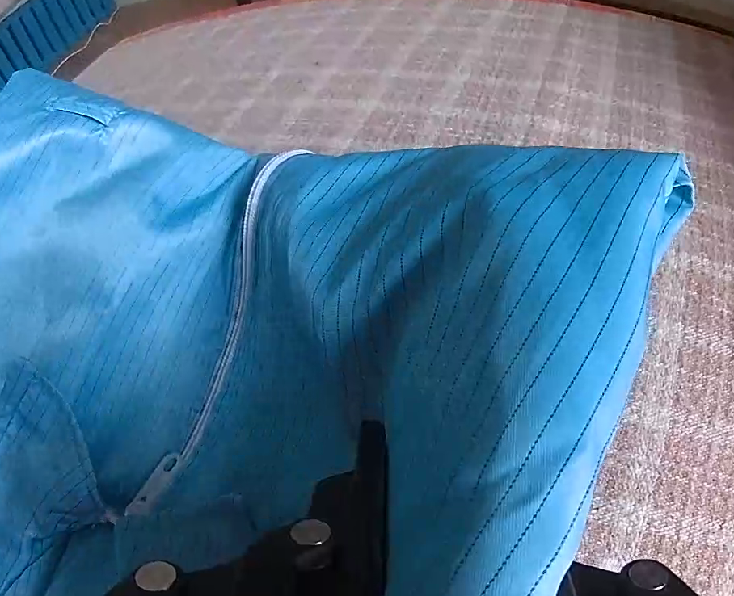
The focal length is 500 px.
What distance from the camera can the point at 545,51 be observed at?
29.3 cm

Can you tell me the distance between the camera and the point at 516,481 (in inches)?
2.85

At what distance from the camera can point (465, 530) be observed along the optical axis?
0.229ft

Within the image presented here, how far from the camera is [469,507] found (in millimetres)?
72

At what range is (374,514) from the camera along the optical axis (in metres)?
0.082

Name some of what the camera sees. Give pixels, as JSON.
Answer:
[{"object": "blue garment", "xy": [305, 309]}]

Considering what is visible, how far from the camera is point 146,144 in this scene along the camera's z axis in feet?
0.641

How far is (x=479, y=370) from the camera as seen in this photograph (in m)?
0.089

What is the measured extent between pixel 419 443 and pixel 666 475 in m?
0.124

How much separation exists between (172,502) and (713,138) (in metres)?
0.325

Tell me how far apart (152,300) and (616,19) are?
378 mm

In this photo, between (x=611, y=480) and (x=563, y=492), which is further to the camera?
(x=611, y=480)

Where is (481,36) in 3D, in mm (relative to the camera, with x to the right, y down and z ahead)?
(80, -188, 315)

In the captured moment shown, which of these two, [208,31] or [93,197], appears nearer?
[93,197]

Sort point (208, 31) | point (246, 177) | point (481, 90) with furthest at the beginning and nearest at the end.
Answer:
point (208, 31)
point (481, 90)
point (246, 177)

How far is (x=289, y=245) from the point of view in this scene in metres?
0.164

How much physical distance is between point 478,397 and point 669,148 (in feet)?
0.752

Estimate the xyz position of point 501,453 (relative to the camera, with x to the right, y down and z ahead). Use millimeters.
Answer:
(22, 25, 76)
